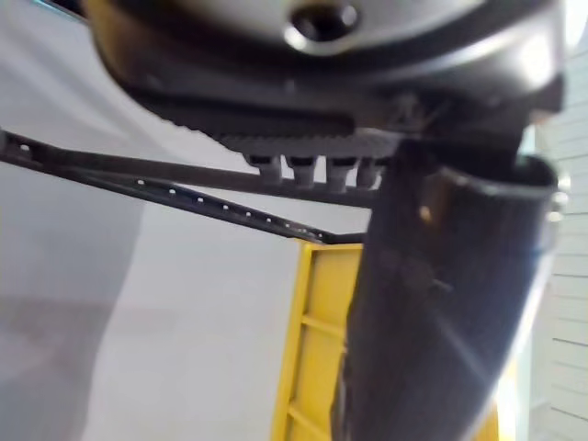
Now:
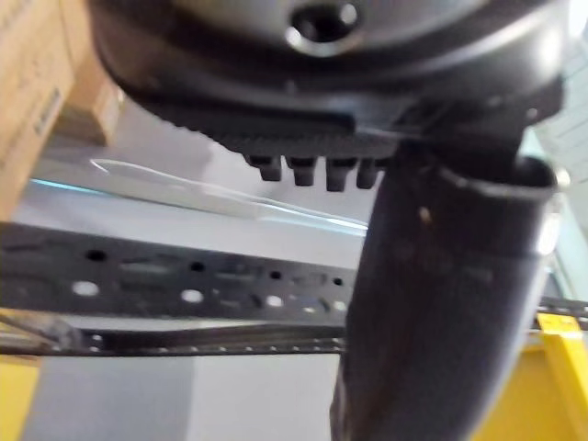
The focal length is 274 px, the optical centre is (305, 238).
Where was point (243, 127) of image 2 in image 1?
on the gripper
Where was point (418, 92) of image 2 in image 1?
on the gripper
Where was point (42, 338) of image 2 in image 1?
out of view
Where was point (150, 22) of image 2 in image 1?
on the gripper
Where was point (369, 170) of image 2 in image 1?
on the gripper
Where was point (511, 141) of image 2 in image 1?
on the gripper
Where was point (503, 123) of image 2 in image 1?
on the gripper
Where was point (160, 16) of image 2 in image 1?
on the gripper
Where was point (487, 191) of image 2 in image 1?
on the gripper
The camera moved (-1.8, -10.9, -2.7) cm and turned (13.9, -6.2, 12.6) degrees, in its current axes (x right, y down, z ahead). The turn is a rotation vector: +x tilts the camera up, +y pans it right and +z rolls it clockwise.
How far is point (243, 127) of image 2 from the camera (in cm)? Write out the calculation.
Same point in image 1: it moves with the camera, so can't triangulate
Estimated depth ≈ 5.3 cm
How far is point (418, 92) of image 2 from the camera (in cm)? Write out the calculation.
Same point in image 1: it moves with the camera, so can't triangulate
Estimated depth ≈ 4.6 cm
